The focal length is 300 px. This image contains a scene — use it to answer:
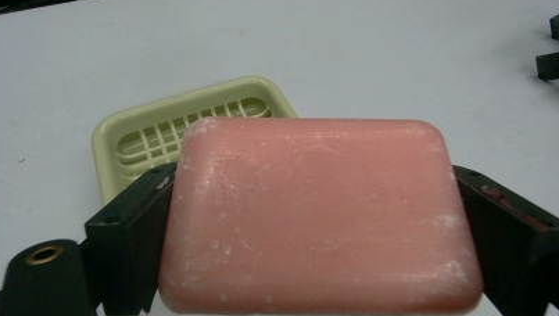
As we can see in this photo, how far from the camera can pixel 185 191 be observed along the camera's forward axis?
0.075 m

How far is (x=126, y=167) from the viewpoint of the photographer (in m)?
0.183

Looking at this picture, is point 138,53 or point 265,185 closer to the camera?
point 265,185

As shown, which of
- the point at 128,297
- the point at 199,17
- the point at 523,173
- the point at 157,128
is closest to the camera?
the point at 128,297

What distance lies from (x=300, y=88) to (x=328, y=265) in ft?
0.681

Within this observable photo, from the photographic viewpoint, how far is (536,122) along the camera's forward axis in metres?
0.251

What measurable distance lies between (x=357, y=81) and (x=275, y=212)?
0.220 m

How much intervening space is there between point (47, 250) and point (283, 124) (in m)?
0.061

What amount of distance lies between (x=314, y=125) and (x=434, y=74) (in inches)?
9.66

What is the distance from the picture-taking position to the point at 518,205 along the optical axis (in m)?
0.068

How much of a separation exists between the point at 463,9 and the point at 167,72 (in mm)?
337

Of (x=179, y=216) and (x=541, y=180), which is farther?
(x=541, y=180)

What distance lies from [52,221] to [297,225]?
180 mm

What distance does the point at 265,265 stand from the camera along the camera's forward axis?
66 mm

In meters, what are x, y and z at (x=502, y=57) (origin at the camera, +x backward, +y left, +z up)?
(-0.301, -0.224, 0.101)

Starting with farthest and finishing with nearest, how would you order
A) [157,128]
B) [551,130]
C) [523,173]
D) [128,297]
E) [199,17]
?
[199,17], [551,130], [523,173], [157,128], [128,297]

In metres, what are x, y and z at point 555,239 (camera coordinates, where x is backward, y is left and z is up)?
(-0.060, -0.055, -0.016)

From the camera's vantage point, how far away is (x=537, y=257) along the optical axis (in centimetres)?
6.1

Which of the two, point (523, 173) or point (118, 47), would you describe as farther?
point (118, 47)

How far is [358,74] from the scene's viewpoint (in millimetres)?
271

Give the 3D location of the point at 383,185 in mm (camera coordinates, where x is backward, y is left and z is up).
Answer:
(-75, -26, -7)

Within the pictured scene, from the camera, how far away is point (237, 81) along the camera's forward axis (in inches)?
8.29

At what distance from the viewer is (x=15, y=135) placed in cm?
21.3
